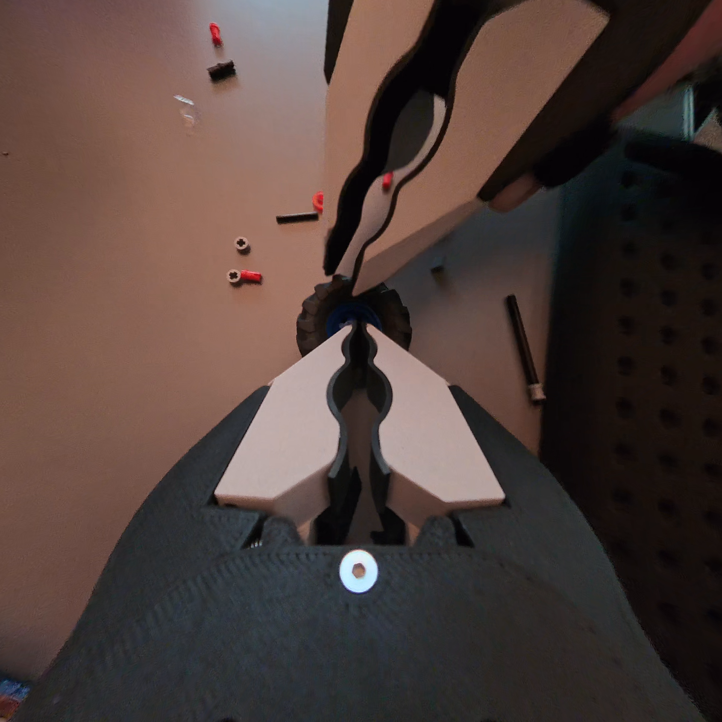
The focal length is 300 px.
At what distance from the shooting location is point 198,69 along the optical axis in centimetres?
18.7

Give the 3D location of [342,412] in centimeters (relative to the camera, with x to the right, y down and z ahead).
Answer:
(-1.0, 2.7, 16.0)

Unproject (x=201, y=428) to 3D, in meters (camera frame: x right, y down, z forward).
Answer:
(-0.081, 0.034, 0.154)

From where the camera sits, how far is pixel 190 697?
0.123ft

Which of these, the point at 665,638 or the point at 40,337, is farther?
the point at 40,337

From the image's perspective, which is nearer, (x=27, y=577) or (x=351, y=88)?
(x=351, y=88)

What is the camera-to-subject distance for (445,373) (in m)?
0.17

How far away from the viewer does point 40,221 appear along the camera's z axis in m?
0.17

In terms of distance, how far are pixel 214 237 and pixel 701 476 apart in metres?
0.28

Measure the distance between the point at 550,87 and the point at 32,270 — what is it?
0.24 meters

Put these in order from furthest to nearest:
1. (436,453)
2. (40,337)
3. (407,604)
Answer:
(40,337), (436,453), (407,604)

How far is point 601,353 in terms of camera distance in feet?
0.51

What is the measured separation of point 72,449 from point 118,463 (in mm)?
23

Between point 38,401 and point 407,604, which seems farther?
point 38,401

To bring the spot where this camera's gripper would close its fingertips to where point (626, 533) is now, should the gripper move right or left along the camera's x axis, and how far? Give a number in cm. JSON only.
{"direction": "right", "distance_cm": 12.2}

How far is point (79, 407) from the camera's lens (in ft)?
0.50

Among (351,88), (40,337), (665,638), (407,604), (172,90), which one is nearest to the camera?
(407,604)

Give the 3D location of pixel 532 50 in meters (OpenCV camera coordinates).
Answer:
(0.041, -0.074, 0.072)

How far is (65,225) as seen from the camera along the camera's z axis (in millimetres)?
165

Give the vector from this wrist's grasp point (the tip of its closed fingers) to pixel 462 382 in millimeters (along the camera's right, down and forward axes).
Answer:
(56, 28, 15)

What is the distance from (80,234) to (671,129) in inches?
14.72

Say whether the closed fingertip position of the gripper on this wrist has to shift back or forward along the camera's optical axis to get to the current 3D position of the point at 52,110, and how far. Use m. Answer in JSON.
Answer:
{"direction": "forward", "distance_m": 0.024}

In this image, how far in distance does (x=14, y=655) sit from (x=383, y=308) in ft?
0.74

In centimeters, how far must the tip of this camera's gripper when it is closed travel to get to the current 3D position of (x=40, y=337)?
16.5

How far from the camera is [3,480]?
144 mm

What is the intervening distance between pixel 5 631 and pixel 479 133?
0.27 meters

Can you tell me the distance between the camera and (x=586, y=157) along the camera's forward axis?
0.10m
